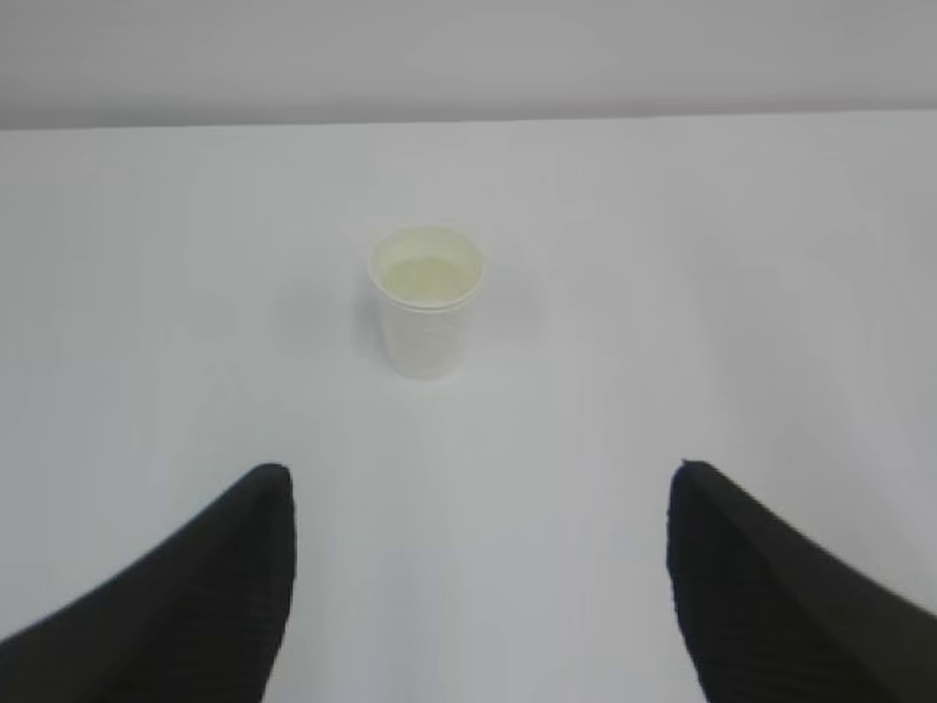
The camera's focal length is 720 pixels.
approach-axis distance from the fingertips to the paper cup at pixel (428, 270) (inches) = 13.2
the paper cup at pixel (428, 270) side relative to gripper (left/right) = left
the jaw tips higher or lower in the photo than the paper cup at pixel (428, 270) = lower
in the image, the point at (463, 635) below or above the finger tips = below
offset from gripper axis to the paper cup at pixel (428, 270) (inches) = left 1.2; down 2.2
